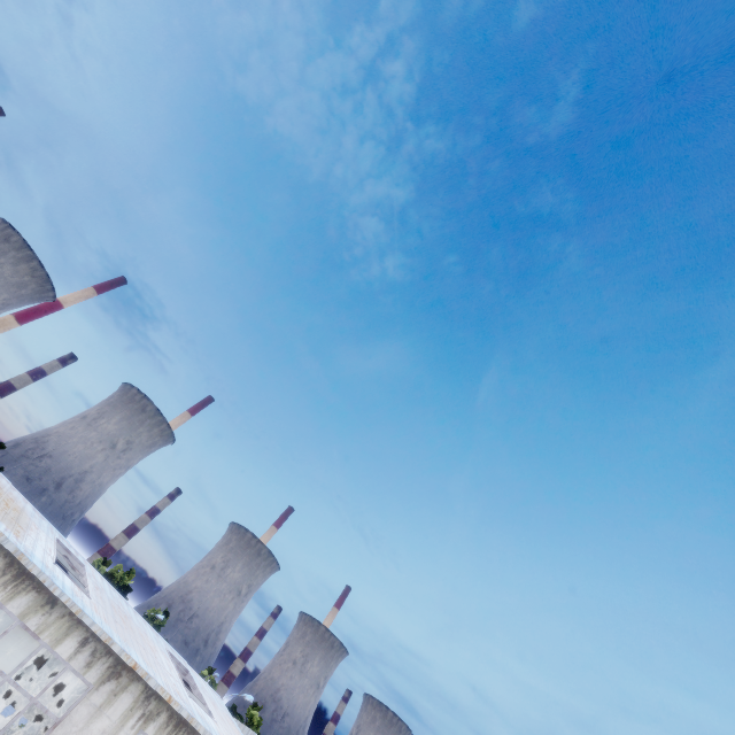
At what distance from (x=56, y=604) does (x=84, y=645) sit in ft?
5.64

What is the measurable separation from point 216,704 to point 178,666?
280cm

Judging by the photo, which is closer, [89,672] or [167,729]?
[89,672]

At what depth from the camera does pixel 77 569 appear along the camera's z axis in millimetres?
17016

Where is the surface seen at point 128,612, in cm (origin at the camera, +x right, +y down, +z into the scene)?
(-1158, 1185, 1777)

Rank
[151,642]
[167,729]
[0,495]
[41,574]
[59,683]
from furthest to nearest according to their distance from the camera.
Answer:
[59,683] > [151,642] > [0,495] > [167,729] > [41,574]

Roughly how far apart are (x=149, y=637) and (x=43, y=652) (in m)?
11.8

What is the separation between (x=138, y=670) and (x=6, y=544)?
617 centimetres

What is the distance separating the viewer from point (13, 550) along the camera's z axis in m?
11.3

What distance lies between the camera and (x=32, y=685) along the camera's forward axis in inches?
872

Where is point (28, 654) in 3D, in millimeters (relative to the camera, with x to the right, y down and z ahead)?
(-20561, 17360, 22266)

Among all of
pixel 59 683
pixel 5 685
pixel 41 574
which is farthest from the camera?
pixel 59 683

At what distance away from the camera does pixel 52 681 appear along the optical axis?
38.2 feet

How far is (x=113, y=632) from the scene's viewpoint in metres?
13.1

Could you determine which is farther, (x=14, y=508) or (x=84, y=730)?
(x=14, y=508)

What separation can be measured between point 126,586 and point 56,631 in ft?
146

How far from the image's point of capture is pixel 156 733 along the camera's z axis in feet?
43.1

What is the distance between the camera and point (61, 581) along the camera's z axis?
41.0 feet

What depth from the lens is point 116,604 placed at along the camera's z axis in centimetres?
1697

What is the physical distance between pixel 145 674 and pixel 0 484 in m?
10.1

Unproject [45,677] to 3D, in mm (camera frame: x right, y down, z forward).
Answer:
(-19791, 19015, 22578)

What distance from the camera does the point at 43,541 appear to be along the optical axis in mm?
14430

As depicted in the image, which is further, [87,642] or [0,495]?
[0,495]
